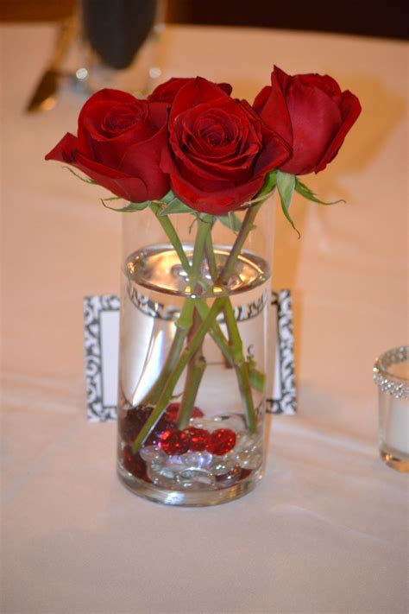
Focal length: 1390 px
Tell me how wide the bouquet of red roses is. Round it. Probably around 21 centimeters.
Work out how long the clear glass vase seen at [193, 354] is. Round it. My estimate is 18 centimeters.
please estimate depth for the red rose seen at [218, 148]
Round it. The camera is 78 centimeters from the red rose seen at [218, 148].
What would you say the width of the red rose seen at [218, 148] is? Round it. My estimate is 8 centimeters.
What's the clear glass vase seen at [193, 354]'s width? Round it. About 10 centimeters, judging by the image.
